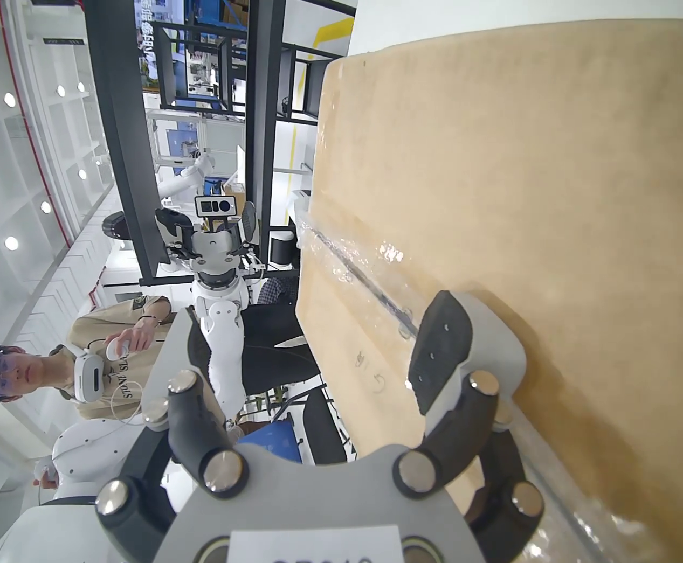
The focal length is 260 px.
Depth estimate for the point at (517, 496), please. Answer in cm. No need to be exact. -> 6 cm
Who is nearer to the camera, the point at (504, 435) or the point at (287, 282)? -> the point at (504, 435)
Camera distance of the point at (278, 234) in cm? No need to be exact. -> 142 cm
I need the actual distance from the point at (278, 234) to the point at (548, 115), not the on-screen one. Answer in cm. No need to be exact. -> 143 cm
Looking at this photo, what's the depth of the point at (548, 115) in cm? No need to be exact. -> 7 cm
